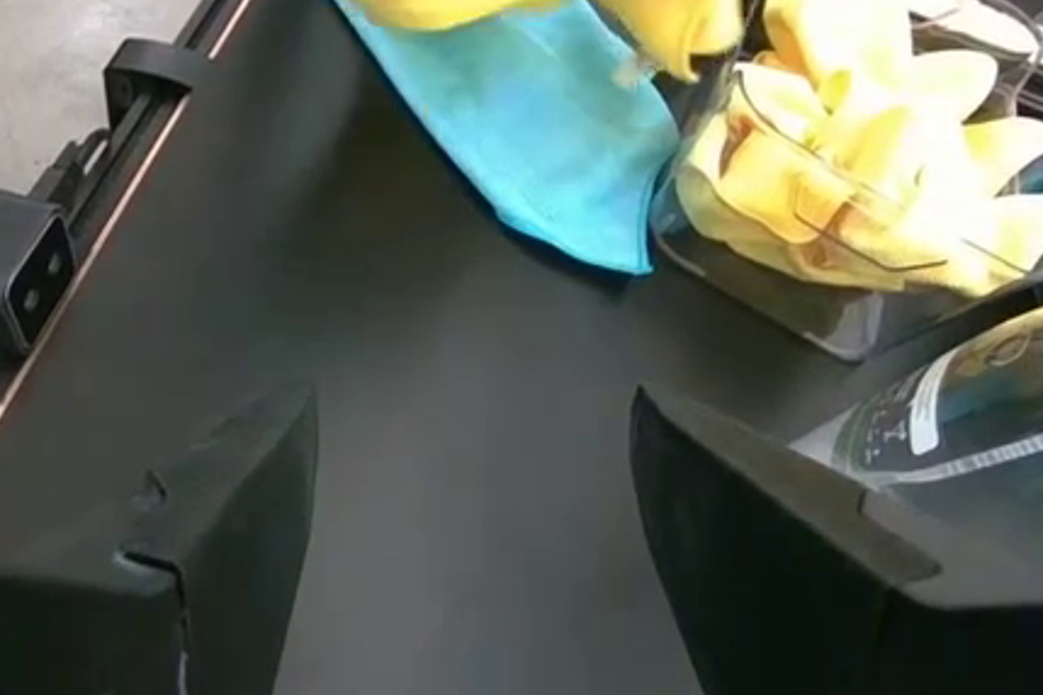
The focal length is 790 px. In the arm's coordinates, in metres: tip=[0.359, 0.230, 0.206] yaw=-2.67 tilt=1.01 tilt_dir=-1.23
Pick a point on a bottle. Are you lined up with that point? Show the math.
Bottle: pixel (1022, 438)
Spot straight below the gripper: (318, 677)
Error right in the image ~ 0.191 m
Error up in the image ~ 0.049 m
Image right, in the arm's axes = (cos(yaw), sin(yaw)) = (cos(-2.67), sin(-2.67)) = (-0.891, -0.454)
Image up, in the arm's axes = (-sin(yaw), cos(yaw)) = (0.454, -0.891)
Move = error right * image right + error up * image up = 0.191 * (-0.891, -0.454) + 0.049 * (0.454, -0.891) = (-0.148, -0.130) m
New position = tip + move = (0.359, 0.230) + (-0.148, -0.130) = (0.211, 0.100) m
Length of the move = sqrt((-0.148)**2 + (-0.130)**2) = 0.197 m
Lined up (within 0.02 m)? 0.197 >= 0.02, so no
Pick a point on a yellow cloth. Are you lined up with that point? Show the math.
Yellow cloth: pixel (837, 176)
Spot straight below the gripper: (318, 677)
Error right in the image ~ 0.215 m
Error up in the image ~ 0.201 m
Image right, in the arm's axes = (cos(yaw), sin(yaw)) = (cos(-2.67), sin(-2.67)) = (-0.891, -0.454)
Image up, in the arm's axes = (-sin(yaw), cos(yaw)) = (0.454, -0.891)
Move = error right * image right + error up * image up = 0.215 * (-0.891, -0.454) + 0.201 * (0.454, -0.891) = (-0.100, -0.277) m
New position = tip + move = (0.359, 0.230) + (-0.100, -0.277) = (0.259, -0.047) m
Length of the move = sqrt((-0.100)**2 + (-0.277)**2) = 0.294 m
Lined up (within 0.02 m)? 0.294 >= 0.02, so no
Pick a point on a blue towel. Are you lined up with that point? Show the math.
Blue towel: pixel (557, 137)
Spot straight below the gripper: (318, 677)
Error right in the image ~ 0.115 m
Error up in the image ~ 0.278 m
Image right, in the arm's axes = (cos(yaw), sin(yaw)) = (cos(-2.67), sin(-2.67)) = (-0.891, -0.454)
Image up, in the arm's axes = (-sin(yaw), cos(yaw)) = (0.454, -0.891)
Move = error right * image right + error up * image up = 0.115 * (-0.891, -0.454) + 0.278 * (0.454, -0.891) = (0.024, -0.300) m
New position = tip + move = (0.359, 0.230) + (0.024, -0.300) = (0.383, -0.070) m
Length of the move = sqrt(0.024**2 + (-0.300)**2) = 0.301 m
Lined up (within 0.02 m)? 0.301 >= 0.02, so no
